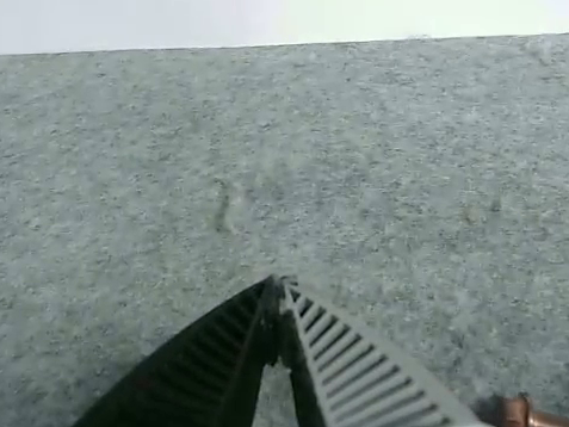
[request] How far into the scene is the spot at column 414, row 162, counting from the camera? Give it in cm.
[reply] Roughly 31 cm
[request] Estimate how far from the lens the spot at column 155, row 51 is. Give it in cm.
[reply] Roughly 46 cm
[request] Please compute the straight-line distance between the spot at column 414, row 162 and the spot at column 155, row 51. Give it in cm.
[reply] Roughly 26 cm
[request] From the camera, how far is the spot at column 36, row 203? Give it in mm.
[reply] Roughly 325 mm
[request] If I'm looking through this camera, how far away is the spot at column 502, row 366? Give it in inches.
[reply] Roughly 8 in
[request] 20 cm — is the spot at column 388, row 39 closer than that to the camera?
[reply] No
